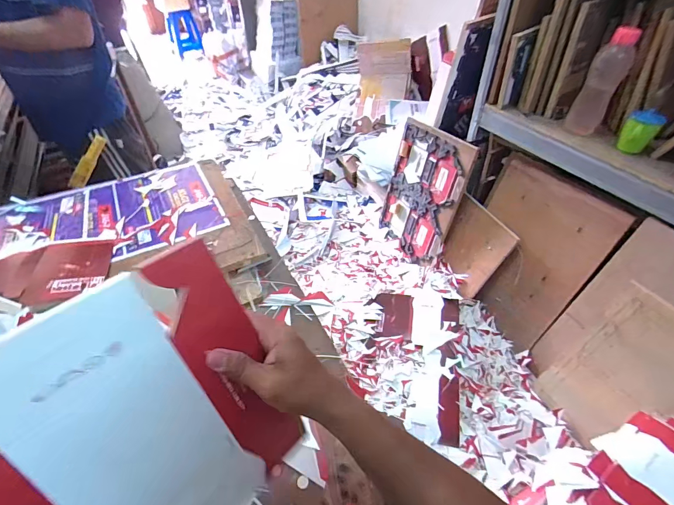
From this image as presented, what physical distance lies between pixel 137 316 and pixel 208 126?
2662mm

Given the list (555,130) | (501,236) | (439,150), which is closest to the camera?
(555,130)

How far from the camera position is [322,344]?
0.611 m

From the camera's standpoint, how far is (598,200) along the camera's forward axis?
1.101 meters

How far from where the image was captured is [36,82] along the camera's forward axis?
102.9 centimetres

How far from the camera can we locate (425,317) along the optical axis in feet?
4.586

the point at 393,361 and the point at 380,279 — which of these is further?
the point at 380,279

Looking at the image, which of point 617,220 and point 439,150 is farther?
point 439,150

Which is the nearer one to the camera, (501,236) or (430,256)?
(501,236)

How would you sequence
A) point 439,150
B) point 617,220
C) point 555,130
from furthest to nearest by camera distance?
point 439,150, point 555,130, point 617,220

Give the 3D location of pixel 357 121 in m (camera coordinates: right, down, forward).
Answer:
(0.133, -0.856, 2.300)

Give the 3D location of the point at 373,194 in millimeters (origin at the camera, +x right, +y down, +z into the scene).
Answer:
(206, -331, 2013)

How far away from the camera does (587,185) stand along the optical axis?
44.53 inches

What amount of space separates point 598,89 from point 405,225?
87.2cm

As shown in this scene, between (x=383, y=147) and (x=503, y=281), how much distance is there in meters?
0.901

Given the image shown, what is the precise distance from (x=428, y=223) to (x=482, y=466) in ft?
2.995

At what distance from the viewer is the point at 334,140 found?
2.271 m

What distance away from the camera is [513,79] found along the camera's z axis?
114.7 cm

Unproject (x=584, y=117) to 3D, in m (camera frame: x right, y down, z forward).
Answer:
(0.751, -0.410, 1.082)

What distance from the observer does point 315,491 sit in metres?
0.462

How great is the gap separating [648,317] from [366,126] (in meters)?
1.758

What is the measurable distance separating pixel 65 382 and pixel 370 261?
1471 mm

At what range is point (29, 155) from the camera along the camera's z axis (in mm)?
1220
